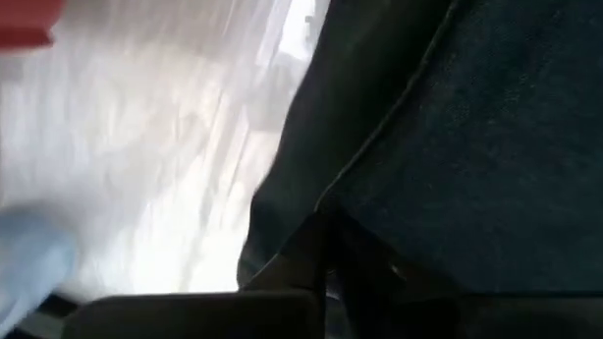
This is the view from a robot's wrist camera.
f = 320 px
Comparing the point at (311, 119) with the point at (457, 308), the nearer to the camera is the point at (457, 308).
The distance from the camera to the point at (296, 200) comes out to 5.3 inches.
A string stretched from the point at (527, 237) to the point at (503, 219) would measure 0.6 inches.
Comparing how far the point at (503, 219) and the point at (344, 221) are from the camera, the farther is the point at (503, 219).
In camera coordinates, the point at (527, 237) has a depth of 5.4 inches.
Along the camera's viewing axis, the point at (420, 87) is 4.6 inches out.
